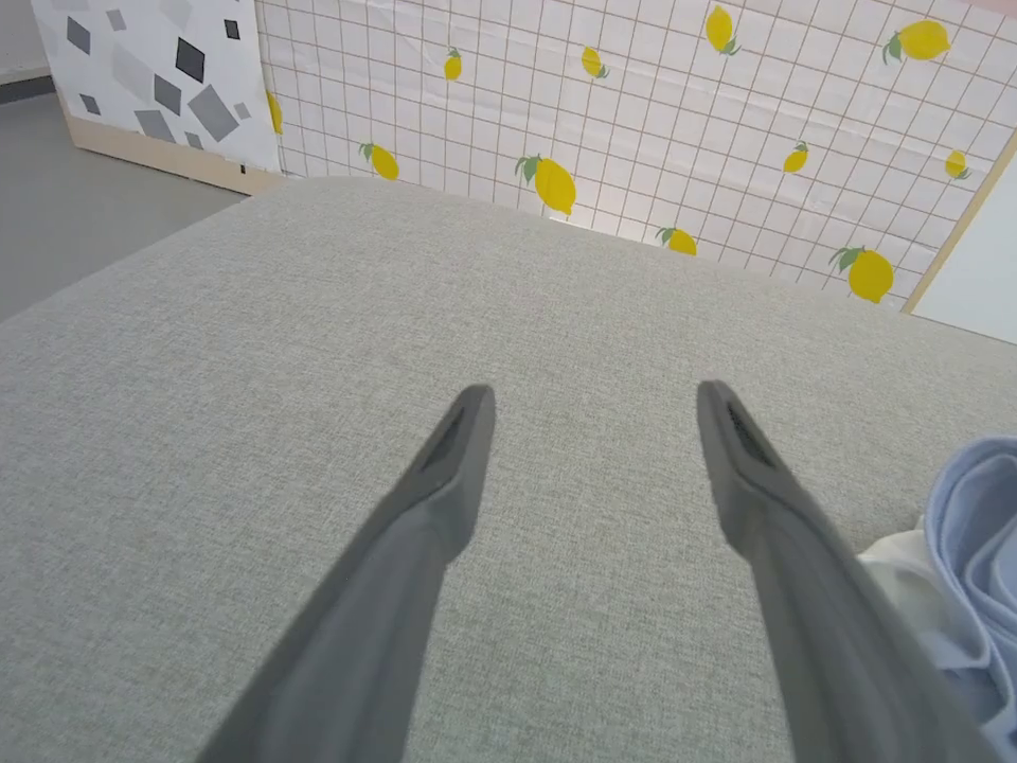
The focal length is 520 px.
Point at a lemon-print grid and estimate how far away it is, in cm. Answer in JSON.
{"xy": [643, 117], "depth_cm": 84.9}
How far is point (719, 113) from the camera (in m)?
0.823
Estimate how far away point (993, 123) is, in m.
0.748
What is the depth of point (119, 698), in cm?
14.6
